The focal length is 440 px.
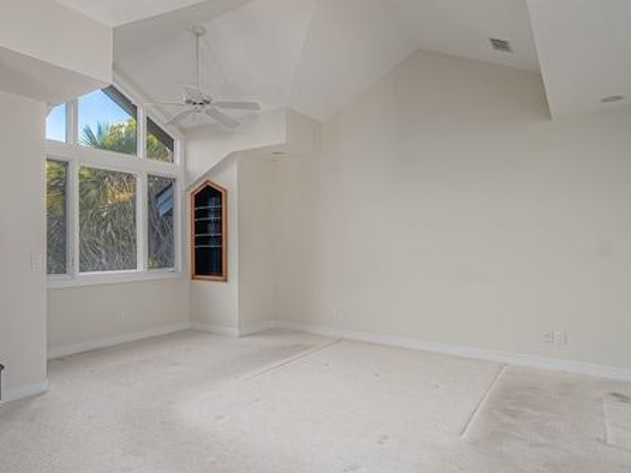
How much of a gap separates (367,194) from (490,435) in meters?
3.42

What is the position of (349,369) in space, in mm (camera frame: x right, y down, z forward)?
(336, 1363, 4567)

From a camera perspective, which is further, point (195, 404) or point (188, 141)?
point (188, 141)

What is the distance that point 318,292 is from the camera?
6.27 meters

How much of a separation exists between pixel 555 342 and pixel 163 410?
12.7ft

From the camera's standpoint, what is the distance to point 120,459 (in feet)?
8.35

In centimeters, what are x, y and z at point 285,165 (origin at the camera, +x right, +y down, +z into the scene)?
(-45, -103, 654)

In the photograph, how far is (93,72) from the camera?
3.17m

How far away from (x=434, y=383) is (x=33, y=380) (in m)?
3.53

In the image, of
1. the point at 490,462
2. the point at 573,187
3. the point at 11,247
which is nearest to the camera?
the point at 490,462

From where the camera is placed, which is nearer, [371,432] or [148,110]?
[371,432]

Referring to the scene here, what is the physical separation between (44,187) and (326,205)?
11.7 ft

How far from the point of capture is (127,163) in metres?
5.65

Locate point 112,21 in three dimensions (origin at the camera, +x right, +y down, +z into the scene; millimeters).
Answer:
(-1550, -1630, 3296)

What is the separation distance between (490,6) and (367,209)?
8.79 feet

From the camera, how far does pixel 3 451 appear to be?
8.45 ft

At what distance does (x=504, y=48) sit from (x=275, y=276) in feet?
13.2

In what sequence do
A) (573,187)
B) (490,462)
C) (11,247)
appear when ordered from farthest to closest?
(573,187) > (11,247) > (490,462)

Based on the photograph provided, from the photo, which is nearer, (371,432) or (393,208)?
(371,432)

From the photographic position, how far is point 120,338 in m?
5.45

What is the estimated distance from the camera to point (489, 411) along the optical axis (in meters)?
3.51

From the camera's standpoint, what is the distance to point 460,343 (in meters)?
5.22

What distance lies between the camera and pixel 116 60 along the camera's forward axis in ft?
15.5
